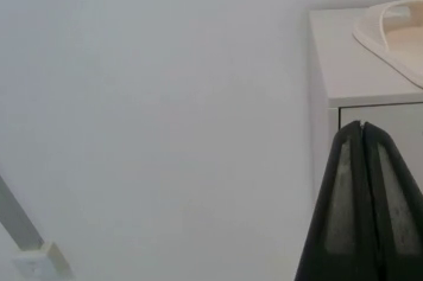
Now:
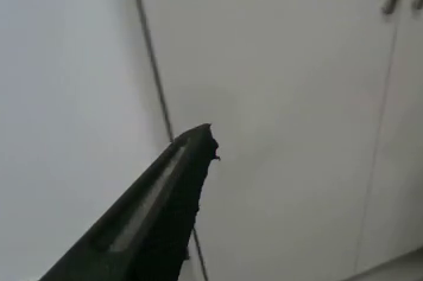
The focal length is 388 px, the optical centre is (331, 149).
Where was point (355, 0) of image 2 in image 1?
out of view
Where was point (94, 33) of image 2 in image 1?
[296, 136]
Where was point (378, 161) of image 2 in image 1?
out of view
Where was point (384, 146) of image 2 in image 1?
out of view
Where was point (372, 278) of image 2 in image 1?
out of view
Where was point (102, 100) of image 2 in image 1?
[289, 178]
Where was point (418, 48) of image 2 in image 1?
out of view
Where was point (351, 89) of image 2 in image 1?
out of view
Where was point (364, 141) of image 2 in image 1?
out of view
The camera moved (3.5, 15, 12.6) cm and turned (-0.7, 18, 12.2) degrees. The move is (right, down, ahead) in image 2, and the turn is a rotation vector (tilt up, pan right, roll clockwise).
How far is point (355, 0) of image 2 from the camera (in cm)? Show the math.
Match in image 1: out of view, so can't triangulate
Depth by eye ≈ 35.0 cm
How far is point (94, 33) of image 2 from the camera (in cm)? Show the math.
Match in image 1: (296, 136)
Lens distortion: small
Without the rotation = (296, 136) rotated by (0.7, -18, -12.2) degrees = (163, 152)
Shift in y = 152 - 33 = 119 px
Pixels from centre = 152 - 149 = 3 px
Depth = (focal length × move down - pixels from centre × move ahead) / shift = (388 × 15 - 3 × 12.6) / 119 = (5820 - 37.8) / 119 = 5782.2 / 119 = 48.6 cm
